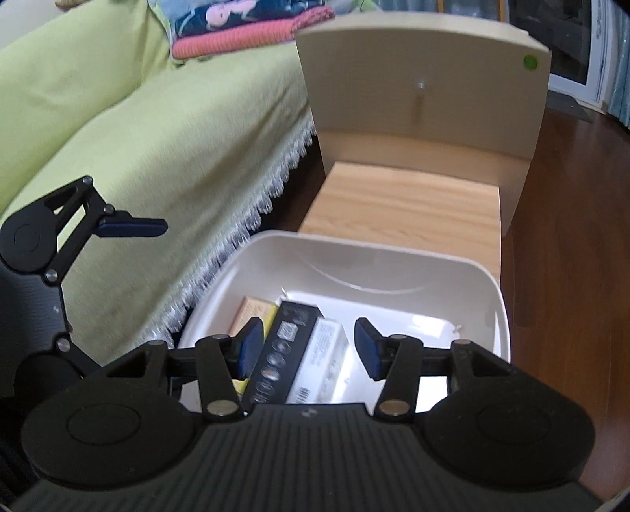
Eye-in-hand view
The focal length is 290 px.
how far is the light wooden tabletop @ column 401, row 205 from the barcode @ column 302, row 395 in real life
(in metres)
Approximately 0.335 metres.
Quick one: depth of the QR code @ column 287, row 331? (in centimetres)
Approximately 28.6 centimetres.
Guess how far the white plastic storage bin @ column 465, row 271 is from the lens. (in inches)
Approximately 10.2 inches.
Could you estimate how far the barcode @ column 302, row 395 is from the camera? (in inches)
Approximately 9.6 inches.
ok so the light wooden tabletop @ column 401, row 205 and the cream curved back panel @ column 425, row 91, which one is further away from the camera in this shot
The light wooden tabletop.
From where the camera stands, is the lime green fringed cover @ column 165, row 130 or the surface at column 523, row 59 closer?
The surface at column 523, row 59.
